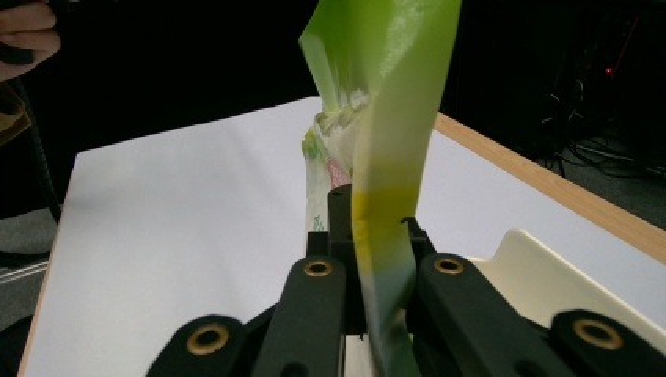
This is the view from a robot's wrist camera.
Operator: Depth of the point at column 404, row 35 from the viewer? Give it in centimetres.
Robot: Looks like 6.1 cm.
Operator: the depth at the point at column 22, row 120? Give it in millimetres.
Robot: Roughly 357 mm from the viewpoint.
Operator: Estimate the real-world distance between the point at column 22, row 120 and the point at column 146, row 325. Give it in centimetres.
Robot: Approximately 26.5 cm.
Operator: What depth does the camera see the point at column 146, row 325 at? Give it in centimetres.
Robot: Around 28.0 cm.
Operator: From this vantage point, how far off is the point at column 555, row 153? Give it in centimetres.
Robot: Somewhere near 164.7 cm.
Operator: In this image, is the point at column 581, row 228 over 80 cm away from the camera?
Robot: no
